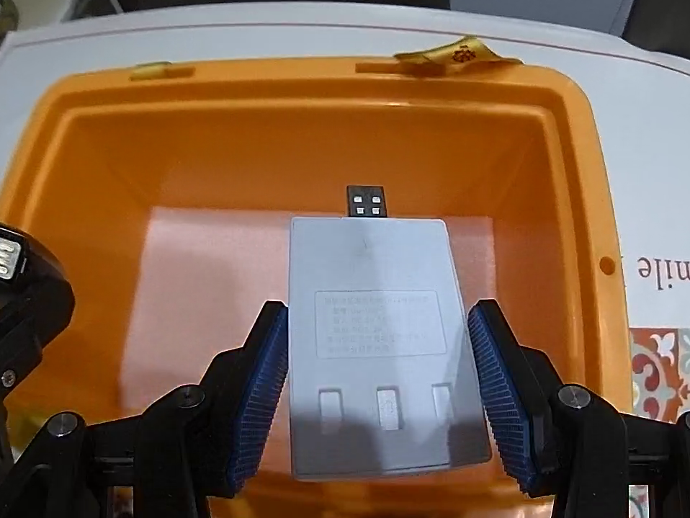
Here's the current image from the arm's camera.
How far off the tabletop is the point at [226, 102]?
0.132 metres.
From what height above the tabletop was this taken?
0.294 metres.
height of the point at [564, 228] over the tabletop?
0.132 metres.
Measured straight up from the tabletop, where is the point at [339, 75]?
0.145 metres.
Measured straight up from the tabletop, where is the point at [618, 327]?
0.146 metres.
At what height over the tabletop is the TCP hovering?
0.162 metres.
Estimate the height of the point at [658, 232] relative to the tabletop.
0.000 metres.
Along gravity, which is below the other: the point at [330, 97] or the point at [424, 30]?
The point at [424, 30].
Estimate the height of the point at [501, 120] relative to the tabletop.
0.125 metres.
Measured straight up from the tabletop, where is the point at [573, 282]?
0.133 metres.
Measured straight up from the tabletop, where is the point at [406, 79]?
0.144 metres.
